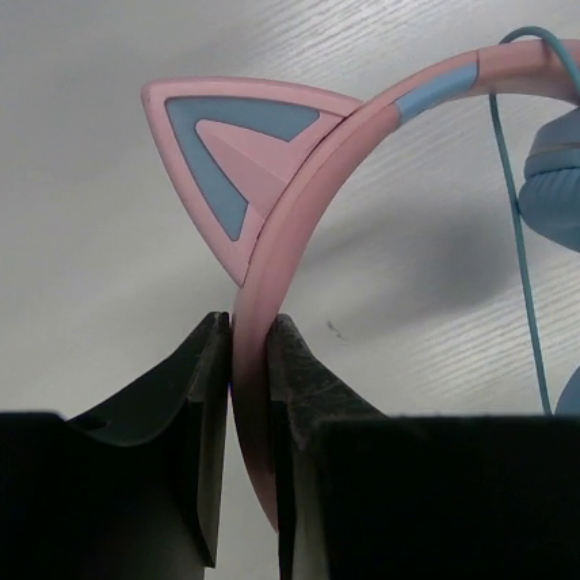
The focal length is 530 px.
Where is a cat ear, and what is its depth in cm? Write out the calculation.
Pixel: (233, 138)
Opposite edges: (142, 90), (286, 185)
Span in the image = √((286 − 142)² + (185 − 90)²) = 173 px
Physical span ≈ 4.1 cm
Depth = focal length × physical span ÷ span in the image = 530 × 4.1 ÷ 173 = 12.6 cm
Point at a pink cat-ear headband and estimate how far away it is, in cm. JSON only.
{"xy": [258, 152], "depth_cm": 12.8}
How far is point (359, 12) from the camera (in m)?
0.267
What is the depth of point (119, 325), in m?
0.300
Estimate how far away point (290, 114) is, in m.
0.128
